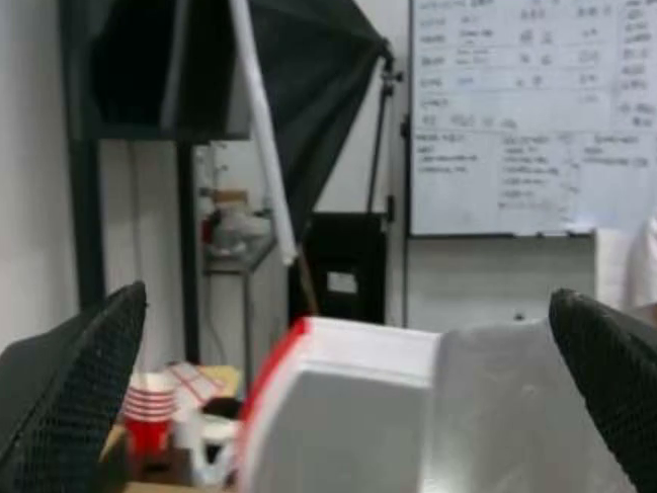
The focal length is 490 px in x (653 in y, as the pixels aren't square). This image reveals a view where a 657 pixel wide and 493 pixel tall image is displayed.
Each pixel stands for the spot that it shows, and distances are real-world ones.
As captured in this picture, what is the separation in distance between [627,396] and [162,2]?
0.94 metres

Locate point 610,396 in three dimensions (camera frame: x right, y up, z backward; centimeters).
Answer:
(5.7, -2.3, -10.0)

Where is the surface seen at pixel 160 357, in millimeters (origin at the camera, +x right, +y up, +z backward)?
(-442, -220, -1260)

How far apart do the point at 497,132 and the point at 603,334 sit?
239.1 cm

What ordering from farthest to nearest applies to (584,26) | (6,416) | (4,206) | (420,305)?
1. (420,305)
2. (584,26)
3. (4,206)
4. (6,416)

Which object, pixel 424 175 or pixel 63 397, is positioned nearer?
pixel 63 397

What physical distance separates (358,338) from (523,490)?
0.17 meters

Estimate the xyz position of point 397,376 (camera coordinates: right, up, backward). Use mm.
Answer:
(49, -70, -350)

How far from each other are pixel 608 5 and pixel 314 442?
2454 mm

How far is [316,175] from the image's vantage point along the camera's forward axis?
1232 mm

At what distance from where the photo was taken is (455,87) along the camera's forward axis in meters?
2.34

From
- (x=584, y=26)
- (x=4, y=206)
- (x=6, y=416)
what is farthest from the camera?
(x=584, y=26)

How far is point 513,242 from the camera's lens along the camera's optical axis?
2556mm

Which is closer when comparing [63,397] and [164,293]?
[63,397]

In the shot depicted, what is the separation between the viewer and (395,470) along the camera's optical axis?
1.231 ft

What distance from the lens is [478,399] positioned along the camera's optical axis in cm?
36.8

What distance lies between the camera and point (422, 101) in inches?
92.70

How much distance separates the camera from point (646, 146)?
2.31 m

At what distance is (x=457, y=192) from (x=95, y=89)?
1.92 meters

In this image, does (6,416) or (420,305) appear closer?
(6,416)

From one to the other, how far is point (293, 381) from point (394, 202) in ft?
7.08

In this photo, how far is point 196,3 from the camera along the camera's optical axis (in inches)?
40.09

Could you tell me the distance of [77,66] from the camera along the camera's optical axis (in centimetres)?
72.9
